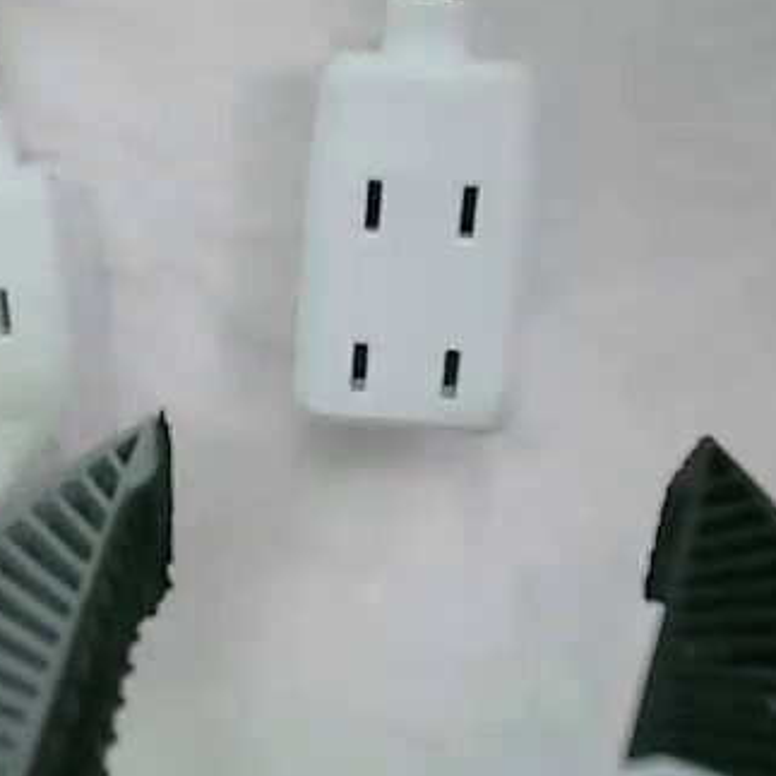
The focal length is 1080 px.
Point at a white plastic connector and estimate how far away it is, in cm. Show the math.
Pixel: (421, 135)
Opposite edges: (309, 201), (525, 217)
Apparent span = sqrt((525 - 309)**2 + (217 - 201)**2) = 217 px
True span ~ 2.9 cm
Depth = focal length * true span / apparent span = 1080 * 2.9 / 217 = 14.4 cm
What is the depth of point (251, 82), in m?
0.158
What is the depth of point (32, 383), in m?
0.155
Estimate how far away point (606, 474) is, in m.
0.166
